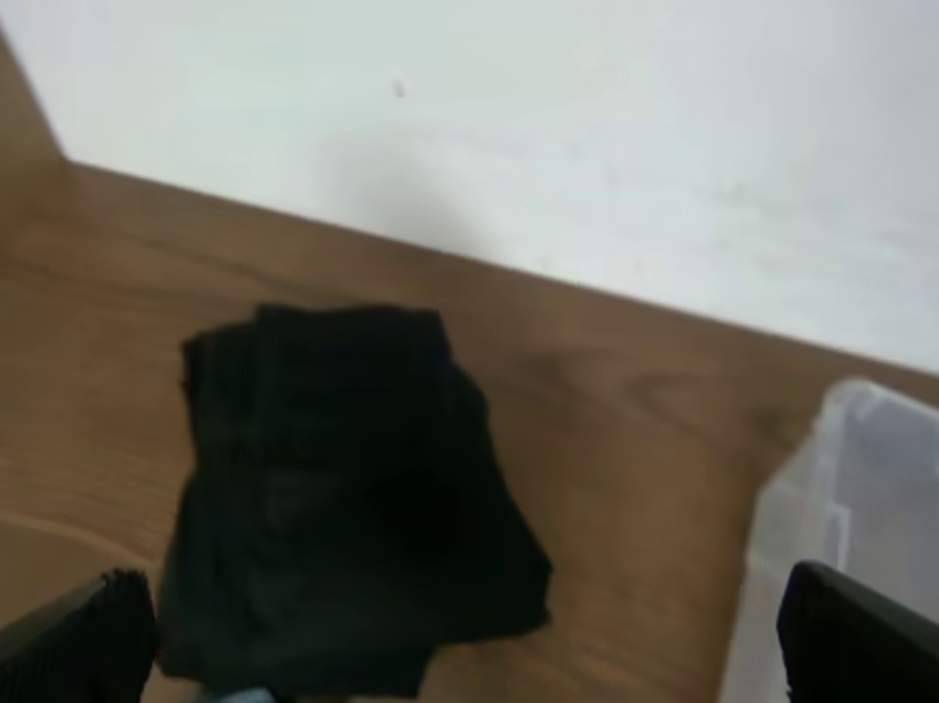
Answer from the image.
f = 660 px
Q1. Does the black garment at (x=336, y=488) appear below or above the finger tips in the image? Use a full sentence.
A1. The black garment at (x=336, y=488) appears above the finger tips in the image.

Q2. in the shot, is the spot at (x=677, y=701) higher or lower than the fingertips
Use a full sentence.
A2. In the shot, the spot at (x=677, y=701) appears lower than the fingertips.

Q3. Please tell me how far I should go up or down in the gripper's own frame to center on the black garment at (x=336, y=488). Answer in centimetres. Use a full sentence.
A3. The up/down offset of the black garment at (x=336, y=488) from the tool axis, in gripper coordinates, is 20.0 centimetres down.

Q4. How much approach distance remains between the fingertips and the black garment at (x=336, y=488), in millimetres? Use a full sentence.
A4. Along where the gripper points, the separation between its tips and the black garment at (x=336, y=488) is 296 millimetres.

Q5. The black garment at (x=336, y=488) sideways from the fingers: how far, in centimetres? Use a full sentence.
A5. Seen from the wrist camera, the black garment at (x=336, y=488) is offset from the fingertips by 7.8 centimetres to the left.

